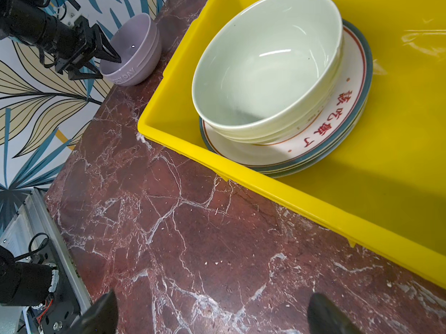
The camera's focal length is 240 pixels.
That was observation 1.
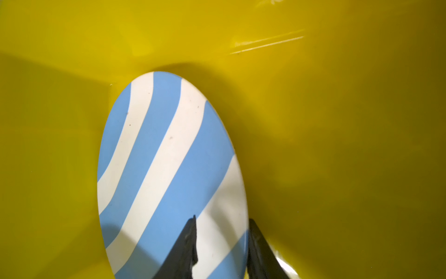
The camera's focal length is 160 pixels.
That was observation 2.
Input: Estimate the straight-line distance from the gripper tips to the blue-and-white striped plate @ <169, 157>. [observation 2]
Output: About 65 millimeters straight-line.
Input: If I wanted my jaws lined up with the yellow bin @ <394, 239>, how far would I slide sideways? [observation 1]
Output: 102 millimeters right.
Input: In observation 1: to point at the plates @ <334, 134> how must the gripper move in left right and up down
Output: Approximately 119 millimeters right and 10 millimeters up.
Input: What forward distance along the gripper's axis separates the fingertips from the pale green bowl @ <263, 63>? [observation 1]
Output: Roughly 247 millimeters ahead of the tips.
